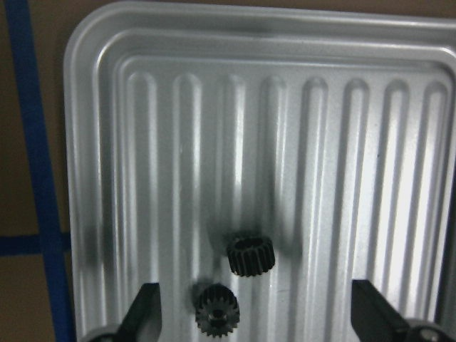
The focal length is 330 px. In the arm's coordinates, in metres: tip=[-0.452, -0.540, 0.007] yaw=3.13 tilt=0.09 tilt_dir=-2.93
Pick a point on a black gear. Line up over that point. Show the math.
Black gear: pixel (249, 255)
Spot straight below the gripper: (249, 277)
Offset right in the picture ≈ -0.003 m
Offset up in the picture ≈ 0.019 m
Picture right, in the arm's axes = (cos(yaw), sin(yaw)) = (cos(3.13), sin(3.13)) = (-1.000, 0.012)
Picture up, in the arm's axes = (-sin(yaw), cos(yaw)) = (-0.012, -1.000)
Move = offset right × picture right + offset up × picture up = -0.003 × (-1.000, 0.012) + 0.019 × (-0.012, -1.000) = (0.003, -0.019) m
Goal = tip + move = (-0.452, -0.540) + (0.003, -0.019) = (-0.449, -0.559) m
Length of the move = √(0.003² + (-0.019)²) = 0.019 m
Lined up before moving (within 0.02 m)? 0.019 < 0.02, so yes
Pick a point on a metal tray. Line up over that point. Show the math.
Metal tray: pixel (399, 142)
Spot straight below the gripper: (249, 277)
Offset right in the picture ≈ 0.078 m
Offset up in the picture ≈ 0.070 m
Picture right, in the arm's axes = (cos(yaw), sin(yaw)) = (cos(3.13), sin(3.13)) = (-1.000, 0.012)
Picture up, in the arm's axes = (-sin(yaw), cos(yaw)) = (-0.012, -1.000)
Move = offset right × picture right + offset up × picture up = 0.078 × (-1.000, 0.012) + 0.070 × (-0.012, -1.000) = (-0.079, -0.069) m
Goal = tip + move = (-0.452, -0.540) + (-0.079, -0.069) = (-0.531, -0.609) m
Length of the move = √((-0.079)² + (-0.069)²) = 0.105 m
Lined up before moving (within 0.02 m)? 0.105 ≥ 0.02, so no
